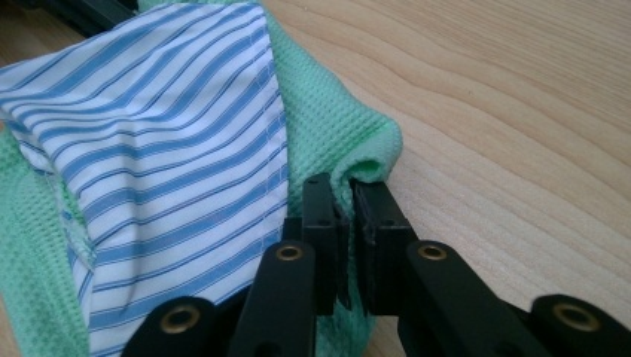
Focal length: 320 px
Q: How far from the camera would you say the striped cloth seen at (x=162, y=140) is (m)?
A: roughly 0.12 meters
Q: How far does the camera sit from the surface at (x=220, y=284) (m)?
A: roughly 0.09 meters
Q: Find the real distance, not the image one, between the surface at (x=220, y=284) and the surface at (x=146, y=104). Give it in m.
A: roughly 0.08 meters
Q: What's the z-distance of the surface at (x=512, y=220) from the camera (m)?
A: roughly 0.11 meters
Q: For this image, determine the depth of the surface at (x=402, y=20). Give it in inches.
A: roughly 6 inches
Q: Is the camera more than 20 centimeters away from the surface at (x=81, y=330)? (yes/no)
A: no
